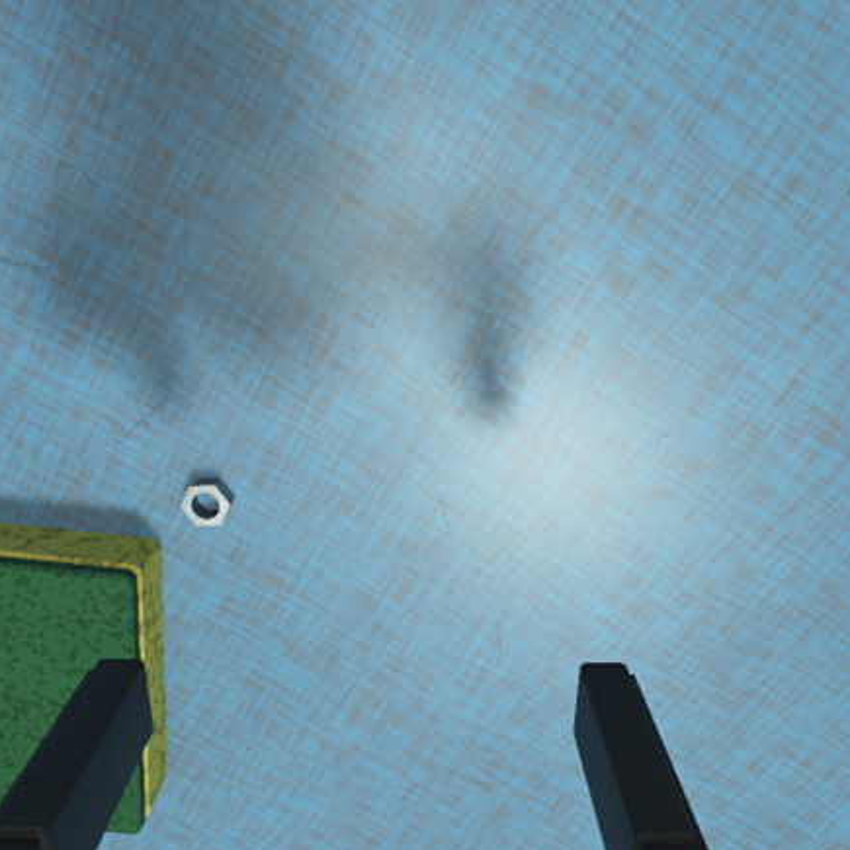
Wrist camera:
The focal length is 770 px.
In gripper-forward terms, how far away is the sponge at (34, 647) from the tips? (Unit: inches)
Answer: ~2.8 in
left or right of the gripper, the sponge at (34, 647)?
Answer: Left
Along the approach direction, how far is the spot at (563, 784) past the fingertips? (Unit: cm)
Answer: ~9.4 cm
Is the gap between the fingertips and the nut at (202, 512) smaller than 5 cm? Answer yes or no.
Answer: No
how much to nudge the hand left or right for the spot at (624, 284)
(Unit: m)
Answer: Right: 0.066 m
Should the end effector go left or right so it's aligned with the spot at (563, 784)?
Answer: Right
